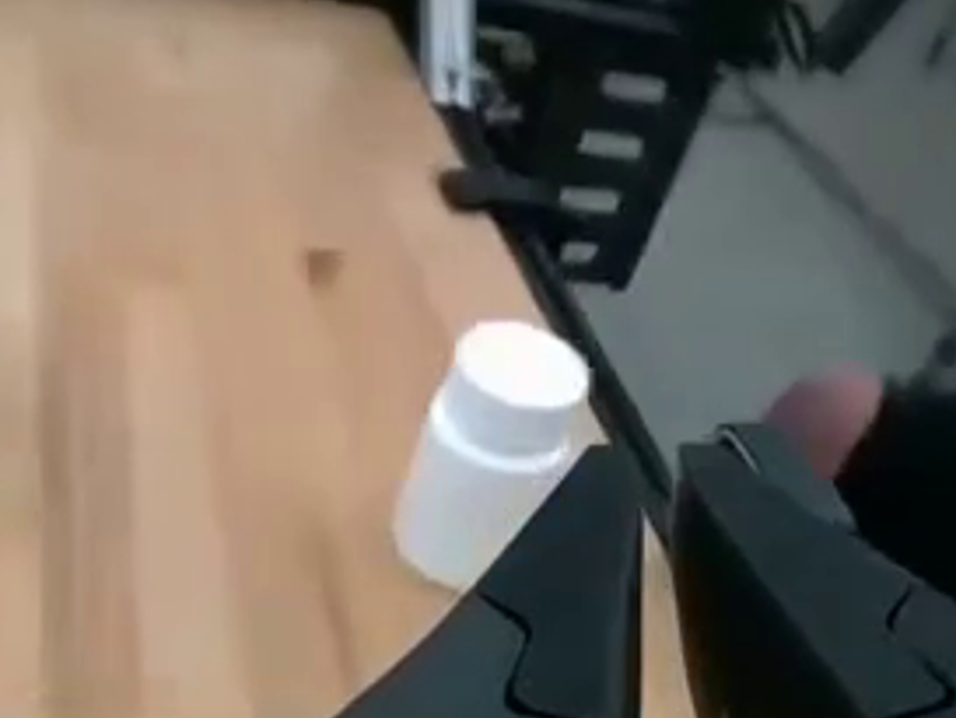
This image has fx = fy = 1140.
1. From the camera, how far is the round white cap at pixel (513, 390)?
11.6 in or so.
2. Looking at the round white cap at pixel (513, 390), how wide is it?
It measures about 1.3 in.
